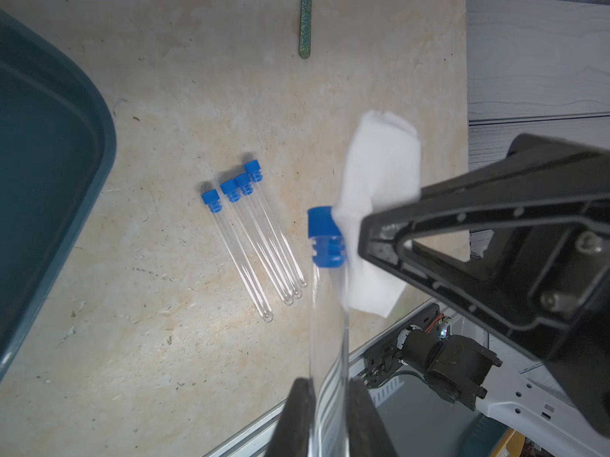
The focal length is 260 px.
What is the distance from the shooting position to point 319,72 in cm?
32.5

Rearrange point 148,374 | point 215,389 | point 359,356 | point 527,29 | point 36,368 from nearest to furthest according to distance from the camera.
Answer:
1. point 36,368
2. point 148,374
3. point 215,389
4. point 359,356
5. point 527,29

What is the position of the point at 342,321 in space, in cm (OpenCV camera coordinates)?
(1.3, 2.8, 8.0)

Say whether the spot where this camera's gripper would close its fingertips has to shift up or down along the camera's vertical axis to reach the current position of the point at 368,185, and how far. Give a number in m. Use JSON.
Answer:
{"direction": "up", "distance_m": 0.068}

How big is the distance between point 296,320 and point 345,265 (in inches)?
11.10

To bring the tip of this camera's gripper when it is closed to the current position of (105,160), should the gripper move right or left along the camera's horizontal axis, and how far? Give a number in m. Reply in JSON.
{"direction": "left", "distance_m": 0.137}

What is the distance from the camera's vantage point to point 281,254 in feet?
1.05

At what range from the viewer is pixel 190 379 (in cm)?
27.9

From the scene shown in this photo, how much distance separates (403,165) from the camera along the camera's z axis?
79 mm

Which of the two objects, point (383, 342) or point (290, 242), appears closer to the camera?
point (290, 242)

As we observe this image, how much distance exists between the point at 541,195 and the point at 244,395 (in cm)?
34.8

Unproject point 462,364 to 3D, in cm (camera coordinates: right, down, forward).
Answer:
(22.4, 18.0, 34.0)

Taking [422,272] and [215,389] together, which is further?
[215,389]

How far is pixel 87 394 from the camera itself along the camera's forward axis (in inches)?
9.26

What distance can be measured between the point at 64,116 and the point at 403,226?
26.6 cm

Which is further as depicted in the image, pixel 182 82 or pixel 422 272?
pixel 182 82

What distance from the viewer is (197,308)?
277mm

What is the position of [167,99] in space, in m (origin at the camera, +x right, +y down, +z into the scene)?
(-0.124, -0.110, 0.249)

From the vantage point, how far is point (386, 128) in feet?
0.24

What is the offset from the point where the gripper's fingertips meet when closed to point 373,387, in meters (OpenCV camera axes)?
(0.114, 0.206, 0.337)

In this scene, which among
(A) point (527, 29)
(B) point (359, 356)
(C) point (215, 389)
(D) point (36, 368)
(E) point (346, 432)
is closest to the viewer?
(E) point (346, 432)

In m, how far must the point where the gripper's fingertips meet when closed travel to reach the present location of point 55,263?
0.18

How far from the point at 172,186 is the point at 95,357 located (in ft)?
0.52

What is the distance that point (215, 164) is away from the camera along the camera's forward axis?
10.80 inches

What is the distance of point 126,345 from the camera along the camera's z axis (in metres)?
0.25

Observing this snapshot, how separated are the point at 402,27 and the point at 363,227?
434mm

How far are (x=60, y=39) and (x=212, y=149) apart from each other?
0.402 feet
